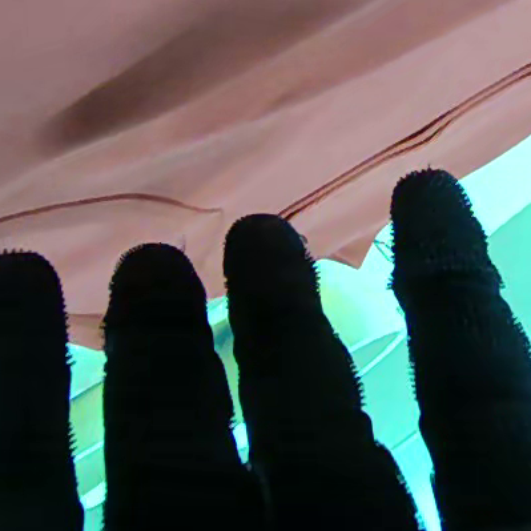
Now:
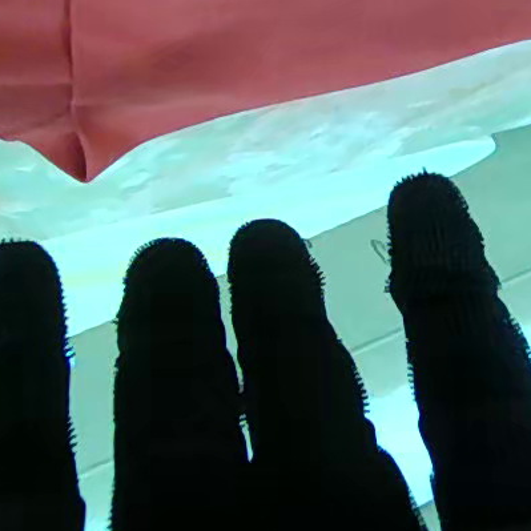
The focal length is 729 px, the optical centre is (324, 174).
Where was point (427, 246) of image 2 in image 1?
on the gripper
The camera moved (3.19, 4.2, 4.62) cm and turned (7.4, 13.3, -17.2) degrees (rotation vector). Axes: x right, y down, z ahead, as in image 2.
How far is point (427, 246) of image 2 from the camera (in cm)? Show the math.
Match in image 1: it moves with the camera, so can't triangulate
Depth ≈ 12.4 cm
